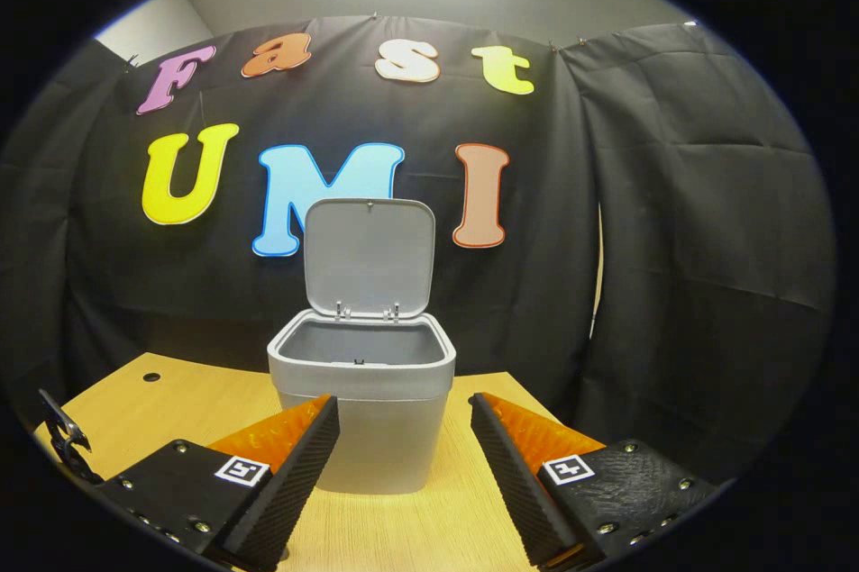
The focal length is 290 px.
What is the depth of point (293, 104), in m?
0.549
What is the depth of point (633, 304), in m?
0.545
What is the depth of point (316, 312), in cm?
41.6
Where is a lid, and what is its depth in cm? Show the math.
Location: (369, 255)
Endpoints: (304, 259), (434, 259)
Size in the image = 434 − 304 = 130 px
Physical size ≈ 18.8 cm
Distance from the camera = focal length × physical size / size in the image = 290 × 18.8 / 130 = 41.9 cm
